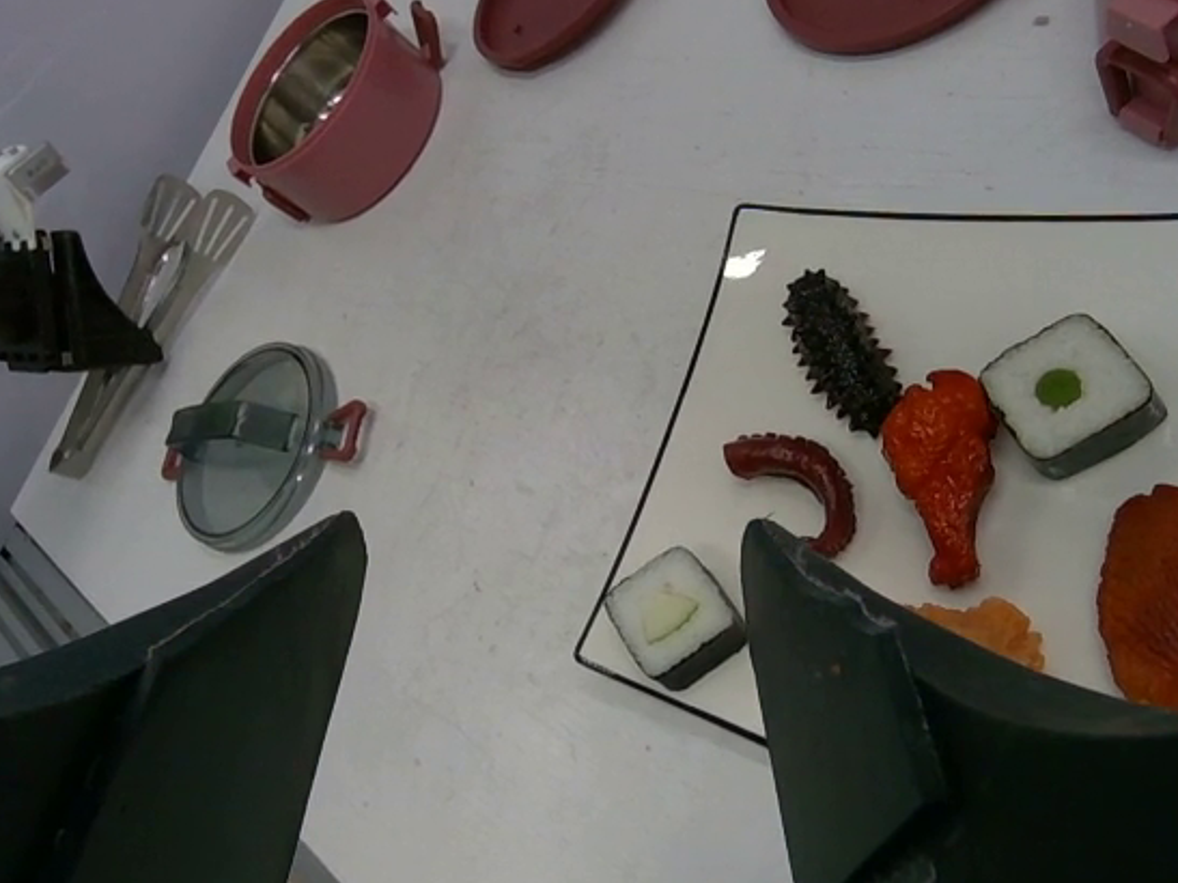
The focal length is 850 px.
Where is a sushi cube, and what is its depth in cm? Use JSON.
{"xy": [1067, 388], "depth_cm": 27.2}
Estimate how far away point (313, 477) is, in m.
0.52
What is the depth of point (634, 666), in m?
0.34
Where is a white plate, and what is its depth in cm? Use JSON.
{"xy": [952, 291], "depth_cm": 33.6}
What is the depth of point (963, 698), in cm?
7.3
